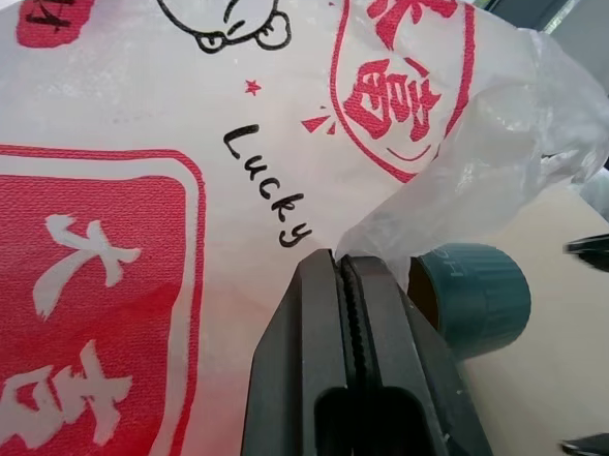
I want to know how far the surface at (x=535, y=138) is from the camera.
approximately 11.7 centimetres
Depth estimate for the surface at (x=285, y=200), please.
approximately 13.3 centimetres
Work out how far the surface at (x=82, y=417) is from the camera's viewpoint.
approximately 10.2 centimetres
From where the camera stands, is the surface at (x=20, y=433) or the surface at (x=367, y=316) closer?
the surface at (x=367, y=316)
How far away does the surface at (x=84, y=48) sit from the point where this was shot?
approximately 12.8 centimetres
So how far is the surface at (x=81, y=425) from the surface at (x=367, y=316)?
approximately 8.3 centimetres
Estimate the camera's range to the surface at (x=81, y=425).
approximately 10.2 centimetres
